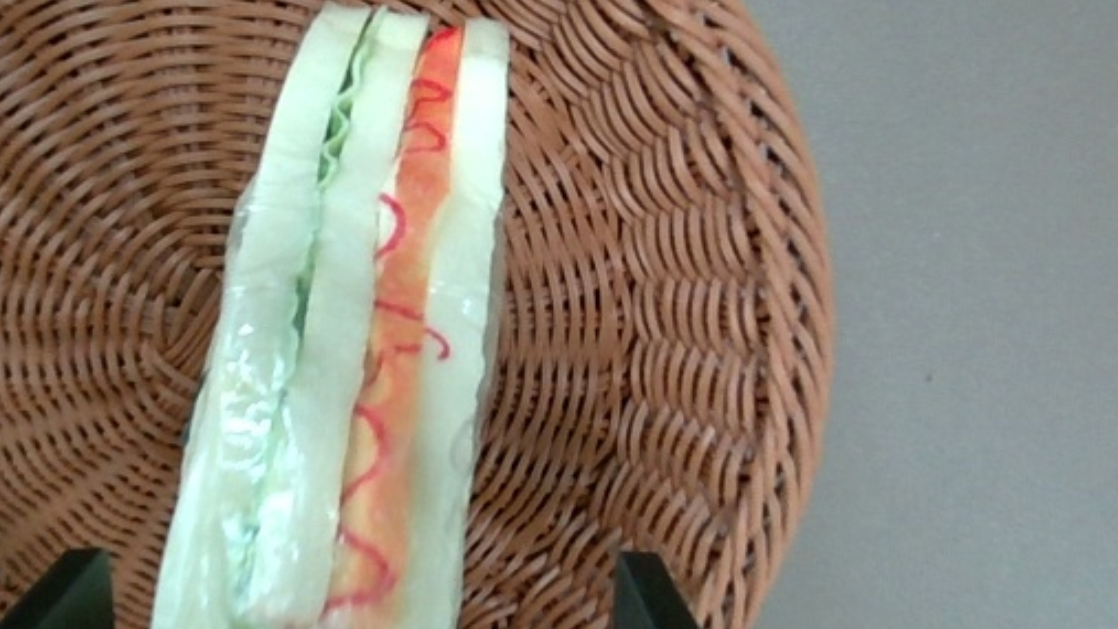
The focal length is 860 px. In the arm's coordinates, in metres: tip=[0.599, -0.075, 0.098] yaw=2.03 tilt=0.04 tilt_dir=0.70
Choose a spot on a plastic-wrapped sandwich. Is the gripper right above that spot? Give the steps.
Plastic-wrapped sandwich: pixel (362, 323)
Spot straight below the gripper: (370, 563)
Gap right in the picture ~ 0.000 m
Gap up in the picture ~ 0.048 m
Picture right, in the arm's axes = (cos(yaw), sin(yaw)) = (cos(2.03), sin(2.03)) = (-0.443, 0.896)
Picture up, in the arm's axes = (-sin(yaw), cos(yaw)) = (-0.896, -0.443)
Move = gap right * picture right + gap up * picture up = 0.000 * (-0.443, 0.896) + 0.048 * (-0.896, -0.443) = (-0.043, -0.021) m
Target = tip + move = (0.599, -0.075) + (-0.043, -0.021) = (0.556, -0.096) m
Length of the move = sqrt((-0.043)**2 + (-0.021)**2) = 0.048 m
Lined up (within 0.02 m)? 0.048 >= 0.02, so no
